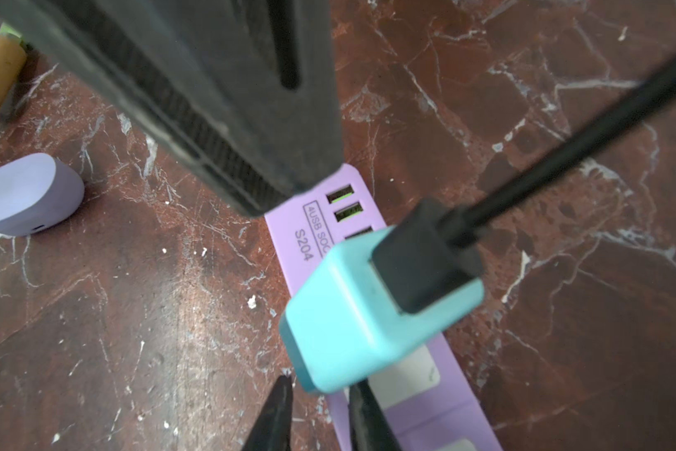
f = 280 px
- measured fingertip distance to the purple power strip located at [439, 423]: 0.040 m.
